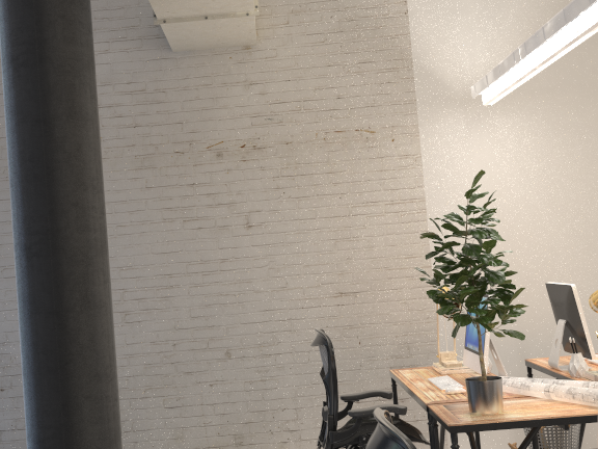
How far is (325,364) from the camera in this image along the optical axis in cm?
491

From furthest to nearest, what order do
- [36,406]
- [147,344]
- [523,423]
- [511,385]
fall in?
[147,344] > [36,406] > [511,385] > [523,423]

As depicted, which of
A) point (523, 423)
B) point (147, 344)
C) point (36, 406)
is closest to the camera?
point (523, 423)

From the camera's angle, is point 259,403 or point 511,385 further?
point 259,403

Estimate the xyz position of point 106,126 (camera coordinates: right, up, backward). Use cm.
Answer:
(-135, 69, -638)

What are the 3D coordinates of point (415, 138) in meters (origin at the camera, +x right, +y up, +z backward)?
(0.81, 0.60, -6.45)

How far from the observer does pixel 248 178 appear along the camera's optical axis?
21.0 feet

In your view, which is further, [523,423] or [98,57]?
[98,57]

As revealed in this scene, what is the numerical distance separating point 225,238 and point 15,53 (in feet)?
6.66

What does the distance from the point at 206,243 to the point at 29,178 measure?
5.54 ft

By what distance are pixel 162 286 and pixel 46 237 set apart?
5.02ft

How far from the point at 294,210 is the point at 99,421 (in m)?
2.13

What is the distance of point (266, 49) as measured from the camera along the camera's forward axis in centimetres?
644

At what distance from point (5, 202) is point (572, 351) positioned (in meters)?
3.84

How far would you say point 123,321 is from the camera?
20.8 feet

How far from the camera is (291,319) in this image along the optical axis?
20.9ft

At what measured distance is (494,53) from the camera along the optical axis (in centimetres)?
649

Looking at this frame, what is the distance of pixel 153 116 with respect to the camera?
21.0 feet

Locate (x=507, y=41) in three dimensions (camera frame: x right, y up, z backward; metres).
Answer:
(1.45, 1.28, -6.50)

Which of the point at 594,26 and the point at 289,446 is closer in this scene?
the point at 594,26

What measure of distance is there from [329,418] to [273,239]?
1.87 m

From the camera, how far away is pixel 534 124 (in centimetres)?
648

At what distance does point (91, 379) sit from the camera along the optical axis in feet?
16.3
